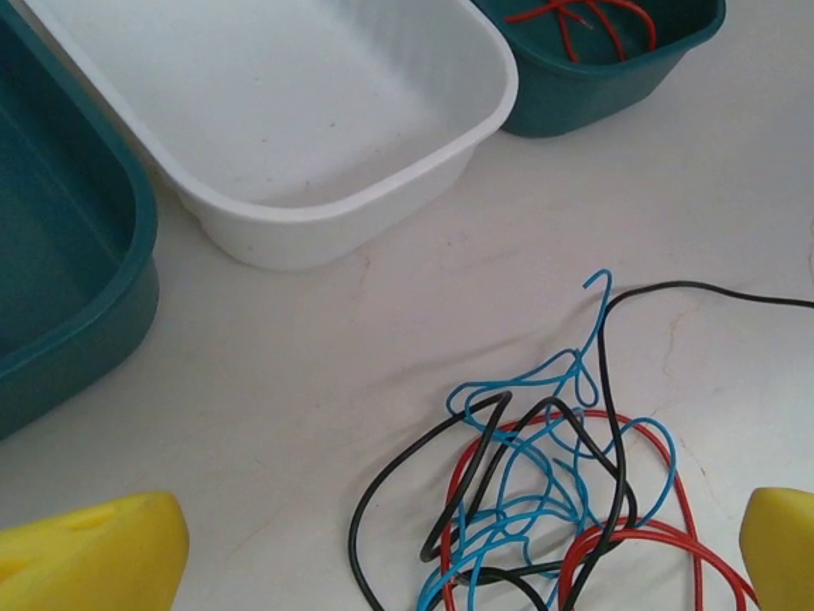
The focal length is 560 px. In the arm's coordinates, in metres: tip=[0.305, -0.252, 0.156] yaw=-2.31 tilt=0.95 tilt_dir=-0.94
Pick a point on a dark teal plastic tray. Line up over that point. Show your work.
Dark teal plastic tray: at (77, 198)
Spot straight below the gripper: (368, 563)
Gap right in the image ≈ -0.137 m
Gap up in the image ≈ 0.143 m
Image right, in the arm's axes = (cos(yaw), sin(yaw)) = (cos(-2.31), sin(-2.31)) = (-0.674, -0.739)
Image up, in the arm's axes = (-sin(yaw), cos(yaw)) = (0.739, -0.674)
Move = gap right * image right + gap up * image up = -0.137 * (-0.674, -0.739) + 0.143 * (0.739, -0.674) = (0.198, 0.005) m
New position = tip + move = (0.305, -0.252) + (0.198, 0.005) = (0.503, -0.247) m
Distance to move = sqrt(0.198^2 + 0.005^2) = 0.198 m
Already lined up (within 0.02 m)? 0.198 >= 0.02, so no
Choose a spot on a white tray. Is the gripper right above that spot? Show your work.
White tray: at (308, 106)
Spot straight below the gripper: (368, 563)
Gap right in the image ≈ -0.046 m
Gap up in the image ≈ 0.220 m
Image right, in the arm's axes = (cos(yaw), sin(yaw)) = (cos(-2.31), sin(-2.31)) = (-0.674, -0.739)
Image up, in the arm's axes = (-sin(yaw), cos(yaw)) = (0.739, -0.674)
Move = gap right * image right + gap up * image up = -0.046 * (-0.674, -0.739) + 0.220 * (0.739, -0.674) = (0.194, -0.114) m
New position = tip + move = (0.305, -0.252) + (0.194, -0.114) = (0.499, -0.366) m
Distance to move = sqrt(0.194^2 + (-0.114)^2) = 0.225 m
Lined up (within 0.02 m)? 0.225 >= 0.02, so no
